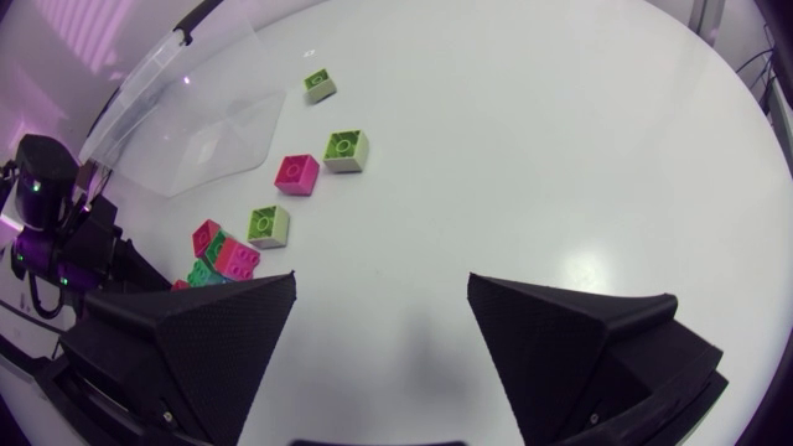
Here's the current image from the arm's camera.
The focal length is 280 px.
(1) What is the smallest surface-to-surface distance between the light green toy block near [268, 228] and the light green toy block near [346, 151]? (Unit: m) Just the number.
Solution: 0.053
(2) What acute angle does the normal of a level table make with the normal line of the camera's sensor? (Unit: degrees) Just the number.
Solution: 28
